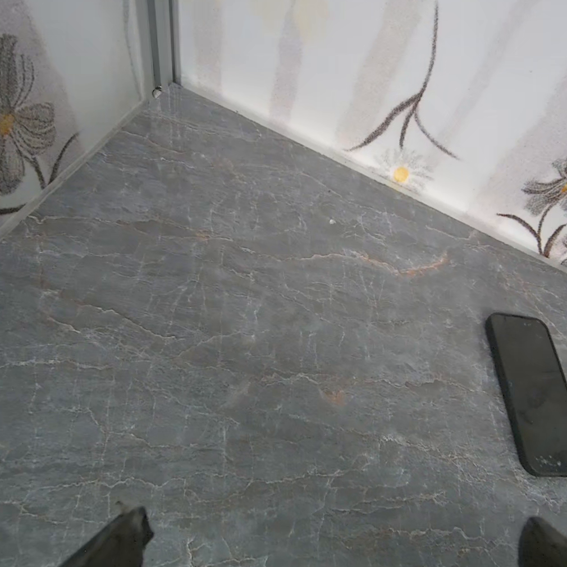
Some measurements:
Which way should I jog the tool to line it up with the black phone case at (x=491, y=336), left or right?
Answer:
right
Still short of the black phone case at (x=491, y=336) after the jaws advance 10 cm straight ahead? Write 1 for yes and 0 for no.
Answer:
1
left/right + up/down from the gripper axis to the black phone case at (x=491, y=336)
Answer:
right by 16.8 cm and down by 10.0 cm
